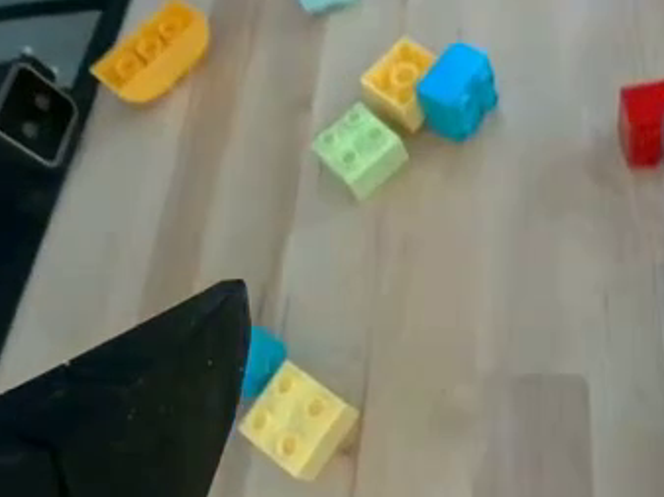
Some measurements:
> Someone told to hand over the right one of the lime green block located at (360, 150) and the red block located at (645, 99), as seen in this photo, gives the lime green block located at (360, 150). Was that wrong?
yes
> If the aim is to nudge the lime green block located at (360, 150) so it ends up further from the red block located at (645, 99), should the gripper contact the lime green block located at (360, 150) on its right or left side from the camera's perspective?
right
